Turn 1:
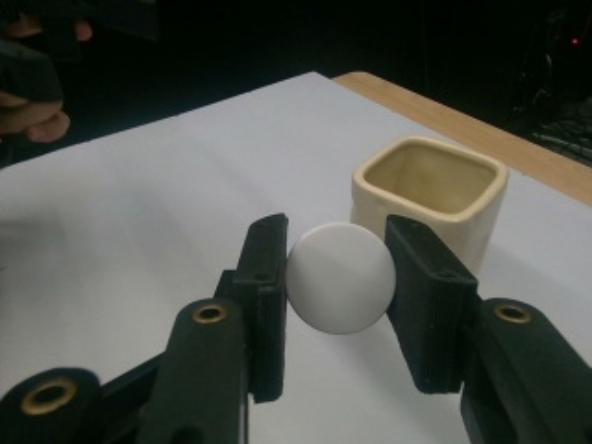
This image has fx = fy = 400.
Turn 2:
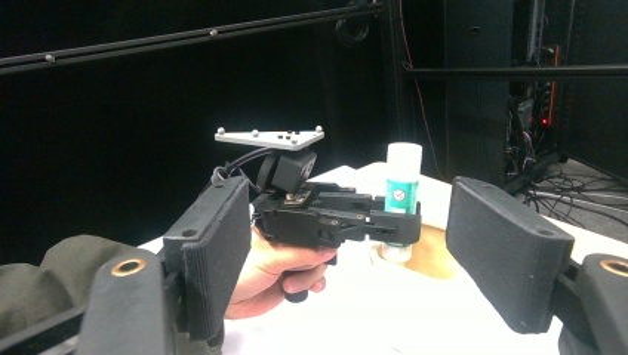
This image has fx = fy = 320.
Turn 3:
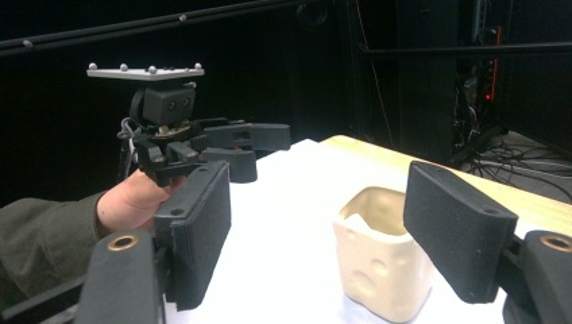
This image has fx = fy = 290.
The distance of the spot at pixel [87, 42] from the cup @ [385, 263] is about 94.2 cm.
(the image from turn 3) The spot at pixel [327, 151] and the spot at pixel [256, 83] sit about 58.4 cm from each other.
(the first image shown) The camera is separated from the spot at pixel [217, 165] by 48.2 cm.
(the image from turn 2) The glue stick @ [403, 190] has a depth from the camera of 24.5 cm.
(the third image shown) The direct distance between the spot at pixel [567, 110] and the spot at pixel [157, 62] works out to 204.3 cm.
